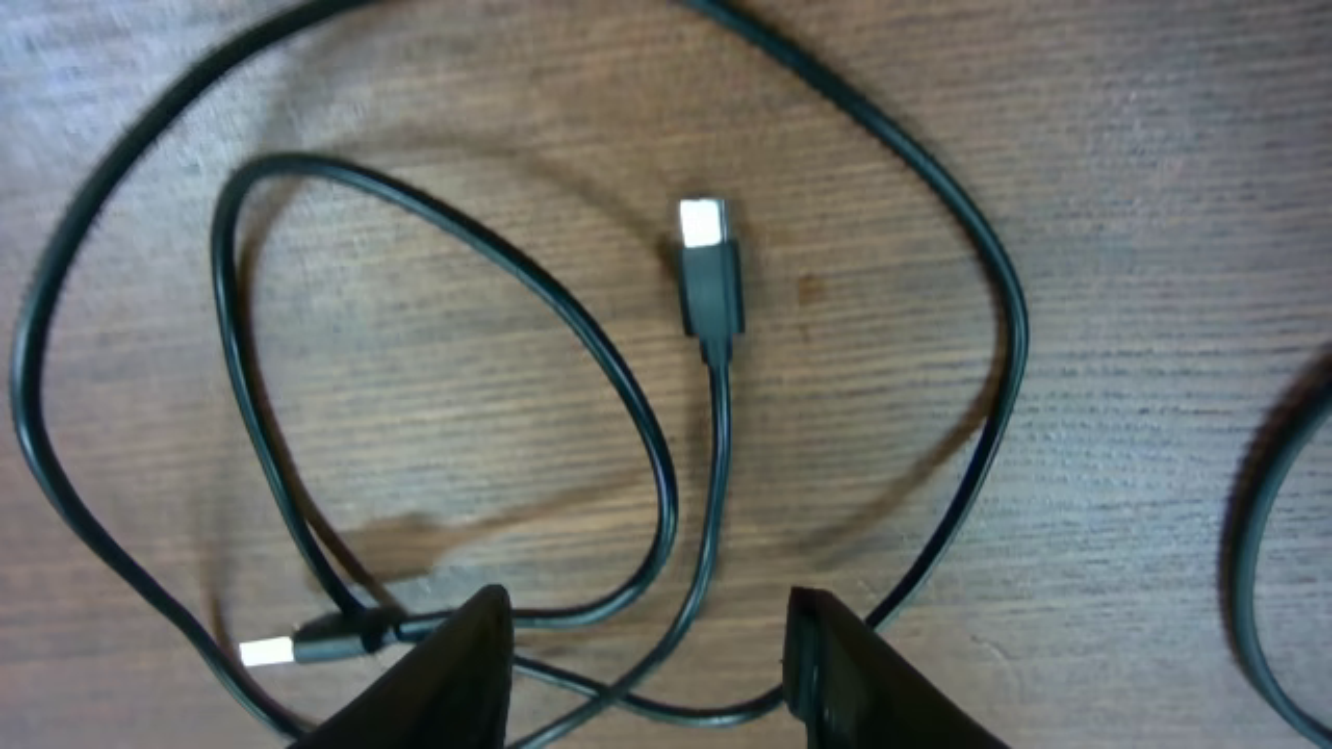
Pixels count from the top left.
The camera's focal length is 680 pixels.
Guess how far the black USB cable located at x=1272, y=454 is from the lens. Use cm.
About 12.9 cm.
